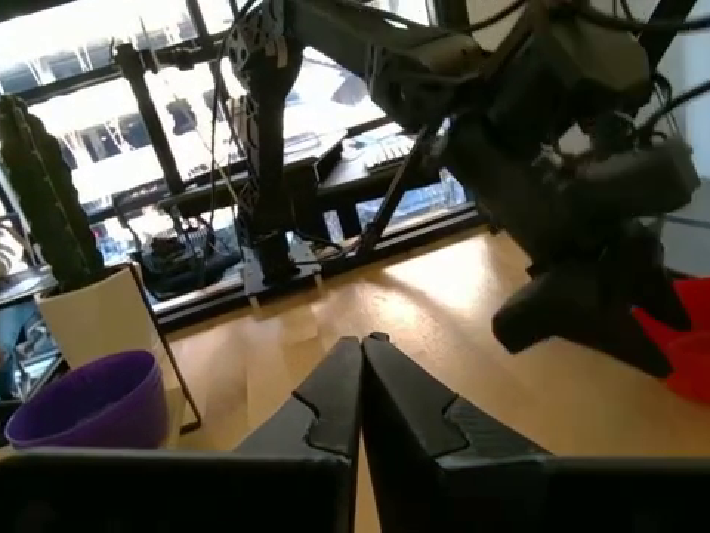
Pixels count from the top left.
### Need the closer of the spot at (154,436) and the spot at (502,353) to the camera.
the spot at (154,436)

### Estimate how far from the lens the spot at (116,157) is.
2.944 metres

### Please tell me whether the spot at (59,31) or the spot at (204,330) is farther from the camera.
the spot at (59,31)

### how far the spot at (59,31) from the spot at (116,157)
0.751 metres

### The spot at (67,105) closer than the spot at (95,301)? Return a boolean.
false

### How far is the spot at (154,436) to the spot at (95,301)?
0.239 metres

